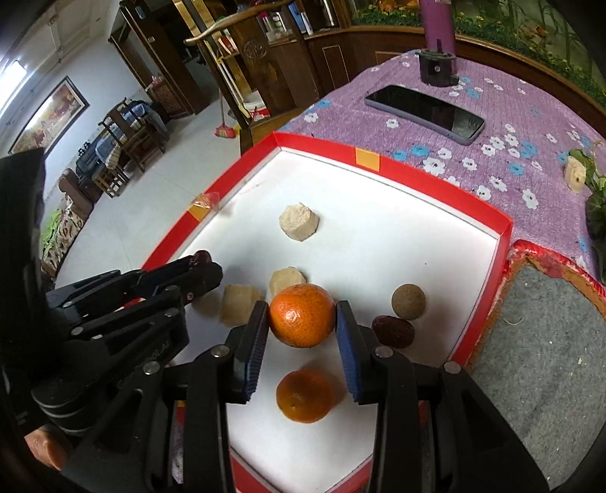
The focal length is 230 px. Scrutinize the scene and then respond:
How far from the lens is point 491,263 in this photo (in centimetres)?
13.0

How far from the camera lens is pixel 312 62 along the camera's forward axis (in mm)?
707

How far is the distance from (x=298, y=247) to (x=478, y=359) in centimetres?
16.0

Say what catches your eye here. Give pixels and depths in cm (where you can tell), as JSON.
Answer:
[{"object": "grey mat", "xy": [545, 357]}, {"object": "orange tangerine", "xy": [302, 321], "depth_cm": 10.4}, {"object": "tray", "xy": [447, 190], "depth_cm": 15.0}, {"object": "brown round fruit", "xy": [408, 300], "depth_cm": 12.6}]

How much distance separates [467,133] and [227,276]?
29.7cm

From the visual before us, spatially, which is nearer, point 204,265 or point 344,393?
point 344,393

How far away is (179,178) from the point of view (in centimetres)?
189.4

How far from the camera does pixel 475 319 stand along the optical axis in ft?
0.364

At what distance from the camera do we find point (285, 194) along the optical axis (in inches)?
8.84

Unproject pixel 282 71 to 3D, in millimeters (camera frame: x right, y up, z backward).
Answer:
(-72, 719, -739)

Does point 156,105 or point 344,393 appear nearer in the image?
point 344,393

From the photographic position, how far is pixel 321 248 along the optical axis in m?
0.182

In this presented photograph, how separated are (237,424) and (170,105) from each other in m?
4.280

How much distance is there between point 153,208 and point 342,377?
2233 mm

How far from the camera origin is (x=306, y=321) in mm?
104

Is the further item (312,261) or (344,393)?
(312,261)

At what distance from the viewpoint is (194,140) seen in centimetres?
224.0

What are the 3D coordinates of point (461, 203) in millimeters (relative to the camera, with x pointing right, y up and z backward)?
(125, 36, -147)
